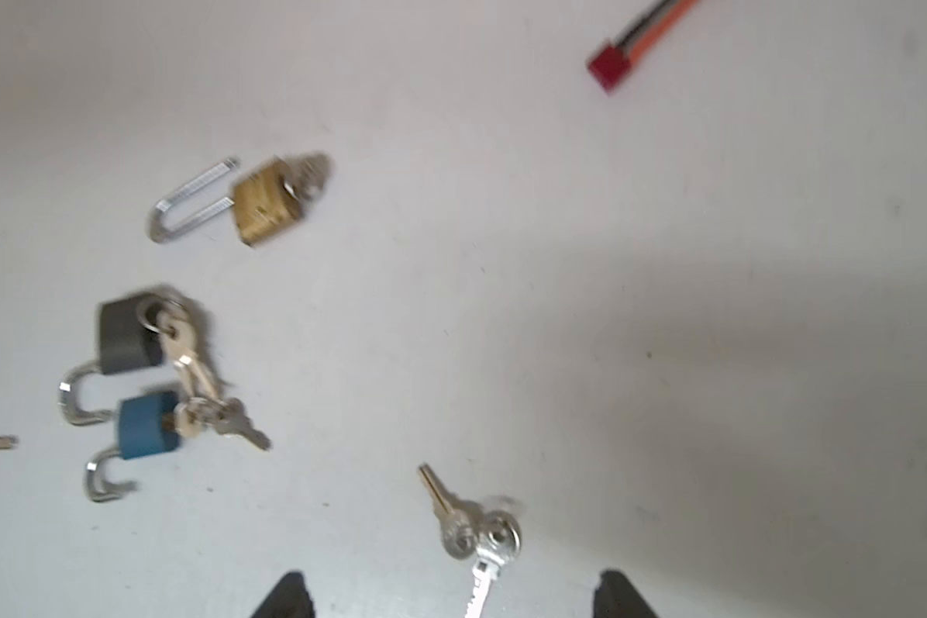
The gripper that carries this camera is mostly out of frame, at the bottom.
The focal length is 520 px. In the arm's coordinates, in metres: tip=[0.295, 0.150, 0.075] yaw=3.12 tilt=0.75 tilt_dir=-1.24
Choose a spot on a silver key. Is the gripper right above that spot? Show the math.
Silver key: pixel (499, 540)
Spot straight below the gripper: (525, 525)
Gap right in the picture: about -0.009 m
Gap up in the picture: about -0.005 m
Picture right, in the arm's axes = (cos(yaw), sin(yaw)) = (cos(3.12), sin(3.12)) = (-1.000, 0.022)
Picture up, in the arm's axes = (-sin(yaw), cos(yaw)) = (-0.022, -1.000)
Move = gap right * picture right + gap up * picture up = -0.009 * (-1.000, 0.022) + (-0.005) * (-0.022, -1.000) = (0.009, 0.005) m
Goal = tip + move = (0.295, 0.150) + (0.009, 0.005) = (0.304, 0.155) m
Length of the move = sqrt(0.009^2 + 0.005^2) = 0.010 m
Lined up (within 0.02 m)? 0.010 < 0.02, so yes
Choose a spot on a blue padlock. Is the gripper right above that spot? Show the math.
Blue padlock: pixel (148, 434)
Spot straight below the gripper: (525, 525)
Gap right in the picture: about -0.157 m
Gap up in the picture: about 0.027 m
Picture right, in the arm's axes = (cos(yaw), sin(yaw)) = (cos(3.12), sin(3.12)) = (-1.000, 0.022)
Picture up, in the arm's axes = (-sin(yaw), cos(yaw)) = (-0.022, -1.000)
Move = gap right * picture right + gap up * picture up = -0.157 * (-1.000, 0.022) + 0.027 * (-0.022, -1.000) = (0.156, -0.030) m
Goal = tip + move = (0.295, 0.150) + (0.156, -0.030) = (0.451, 0.120) m
Length of the move = sqrt(0.156^2 + (-0.030)^2) = 0.159 m
Lined up (within 0.02 m)? 0.159 >= 0.02, so no
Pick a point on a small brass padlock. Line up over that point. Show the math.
Small brass padlock: pixel (272, 195)
Spot straight below the gripper: (525, 525)
Gap right in the picture: about -0.103 m
Gap up in the picture: about 0.120 m
Picture right, in the arm's axes = (cos(yaw), sin(yaw)) = (cos(3.12), sin(3.12)) = (-1.000, 0.022)
Picture up, in the arm's axes = (-sin(yaw), cos(yaw)) = (-0.022, -1.000)
Move = gap right * picture right + gap up * picture up = -0.103 * (-1.000, 0.022) + 0.120 * (-0.022, -1.000) = (0.100, -0.122) m
Goal = tip + move = (0.295, 0.150) + (0.100, -0.122) = (0.395, 0.028) m
Length of the move = sqrt(0.100^2 + (-0.122)^2) = 0.158 m
Lined up before moving (within 0.02 m)? 0.158 >= 0.02, so no
